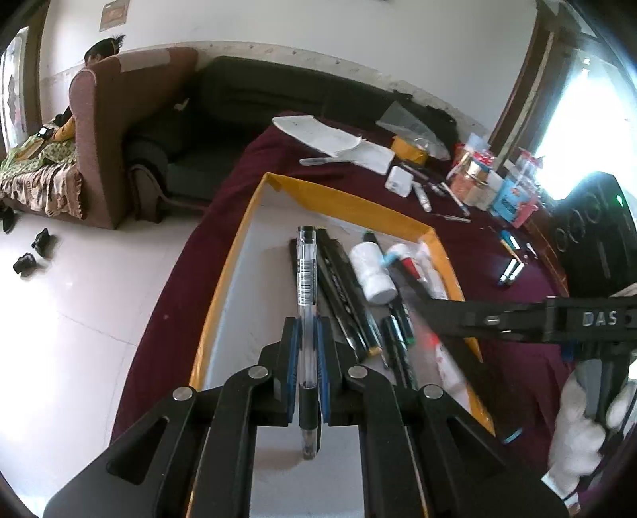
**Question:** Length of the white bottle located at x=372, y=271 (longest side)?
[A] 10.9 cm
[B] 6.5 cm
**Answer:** B

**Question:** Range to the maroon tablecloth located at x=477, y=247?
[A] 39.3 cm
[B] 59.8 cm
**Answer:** A

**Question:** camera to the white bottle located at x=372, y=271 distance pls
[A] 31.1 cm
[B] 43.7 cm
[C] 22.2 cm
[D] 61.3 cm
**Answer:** C

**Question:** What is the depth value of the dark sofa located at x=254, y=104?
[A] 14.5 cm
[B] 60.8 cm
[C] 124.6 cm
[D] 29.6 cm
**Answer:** C

